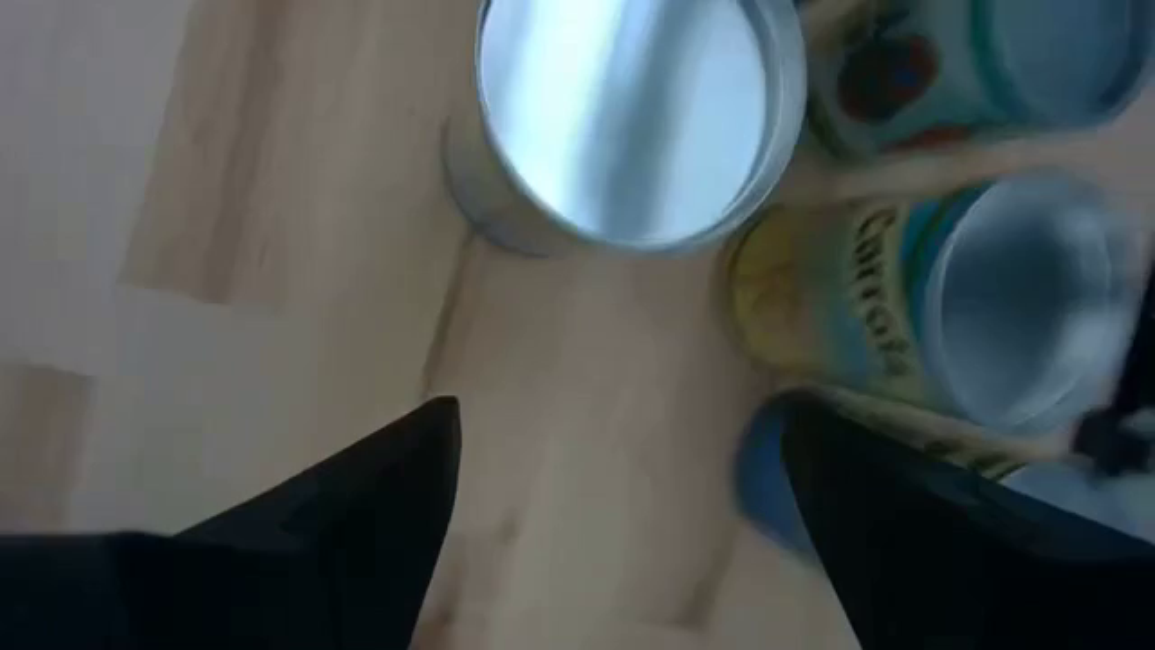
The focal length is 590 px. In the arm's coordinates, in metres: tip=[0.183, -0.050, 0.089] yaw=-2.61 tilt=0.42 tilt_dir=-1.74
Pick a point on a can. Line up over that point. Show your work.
Can: at (623, 127)
Where the gripper would land: (531, 374)
Error right in the picture ≈ -0.001 m
Error up in the picture ≈ 0.057 m
Picture right, in the arm's axes = (cos(yaw), sin(yaw)) = (cos(-2.61), sin(-2.61)) = (-0.862, -0.507)
Picture up, in the arm's axes = (-sin(yaw), cos(yaw)) = (0.507, -0.862)
Move = error right × picture right + error up × picture up = -0.001 × (-0.862, -0.507) + 0.057 × (0.507, -0.862) = (0.030, -0.049) m
Target = tip + move = (0.183, -0.050) + (0.030, -0.049) = (0.213, -0.099) m
Distance to move = √(0.030² + (-0.049)²) = 0.057 m
Lined up before the move (within 0.02 m)? 0.057 ≥ 0.02, so no
